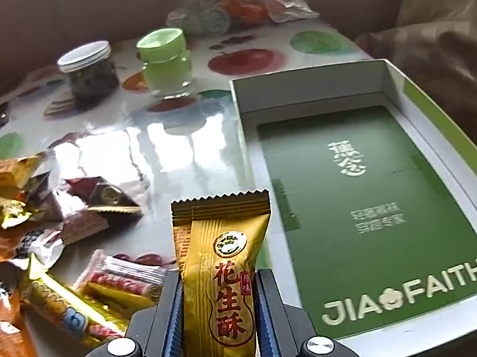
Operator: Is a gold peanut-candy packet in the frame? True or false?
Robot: True
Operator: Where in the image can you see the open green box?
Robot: <378, 202>
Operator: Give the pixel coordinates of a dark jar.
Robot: <87, 73>
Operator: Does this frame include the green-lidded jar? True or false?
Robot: True
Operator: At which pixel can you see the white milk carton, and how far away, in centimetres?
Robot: Not in this picture
